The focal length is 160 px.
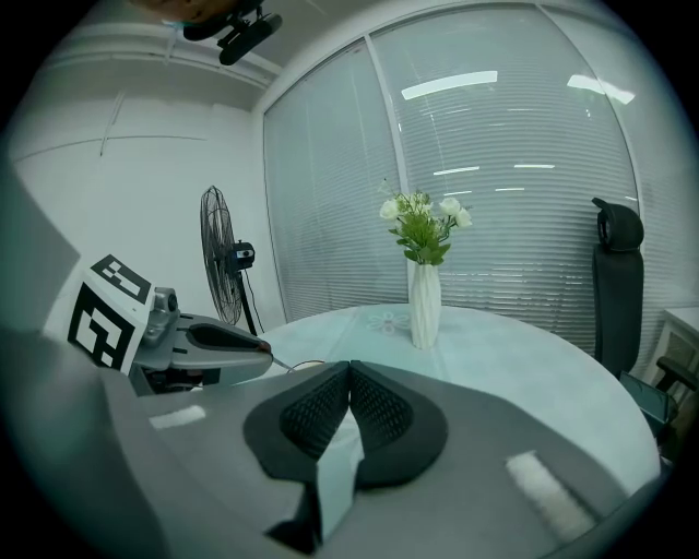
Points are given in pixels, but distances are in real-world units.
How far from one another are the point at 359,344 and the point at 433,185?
650 millimetres

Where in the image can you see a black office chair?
(617, 277)

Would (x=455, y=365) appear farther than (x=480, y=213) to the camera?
No

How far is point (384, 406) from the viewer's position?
6.5 cm

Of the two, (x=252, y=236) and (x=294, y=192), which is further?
(x=252, y=236)

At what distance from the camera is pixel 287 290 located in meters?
1.309

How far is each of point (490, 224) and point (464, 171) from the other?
0.222 m

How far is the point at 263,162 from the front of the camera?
1.144m

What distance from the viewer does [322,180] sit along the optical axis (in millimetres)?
862

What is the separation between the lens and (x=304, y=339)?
0.495 m

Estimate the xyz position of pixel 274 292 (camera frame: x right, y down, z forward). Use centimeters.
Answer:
(-66.1, 10.2, 137.7)

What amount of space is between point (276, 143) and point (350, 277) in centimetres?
121.3

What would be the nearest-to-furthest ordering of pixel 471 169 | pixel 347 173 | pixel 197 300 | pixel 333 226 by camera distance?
pixel 471 169, pixel 347 173, pixel 333 226, pixel 197 300

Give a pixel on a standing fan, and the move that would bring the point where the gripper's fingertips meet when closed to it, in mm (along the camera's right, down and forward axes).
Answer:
(224,266), offset (-704, -130, 699)

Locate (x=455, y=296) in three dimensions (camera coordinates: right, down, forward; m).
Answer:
(0.439, 0.066, 0.613)

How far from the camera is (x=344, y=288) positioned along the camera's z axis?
0.949 m

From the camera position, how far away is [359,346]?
0.429 metres

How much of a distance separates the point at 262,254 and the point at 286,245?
291mm

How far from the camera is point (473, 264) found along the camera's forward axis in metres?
0.552
